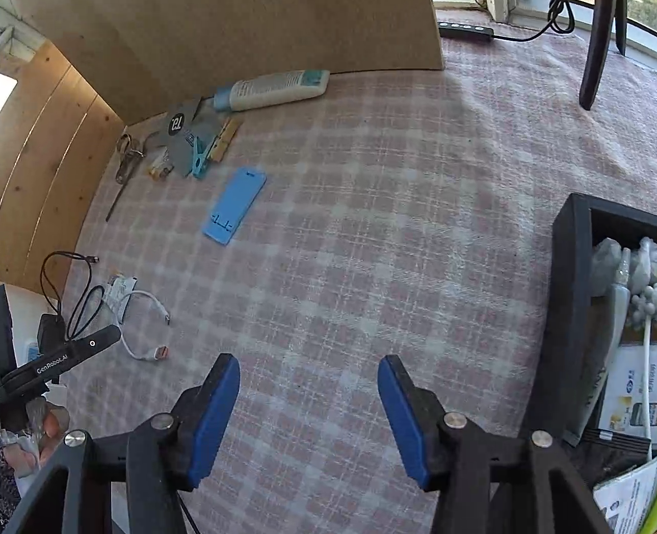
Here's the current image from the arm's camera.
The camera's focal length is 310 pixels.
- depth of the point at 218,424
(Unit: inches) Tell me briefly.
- Approximately 3.3 in.
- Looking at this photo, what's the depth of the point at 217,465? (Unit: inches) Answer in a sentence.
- The point at 217,465 sits about 8.5 in away.
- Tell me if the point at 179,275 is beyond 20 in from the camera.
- no
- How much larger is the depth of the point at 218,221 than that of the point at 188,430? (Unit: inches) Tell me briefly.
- Something like 8.2 in.
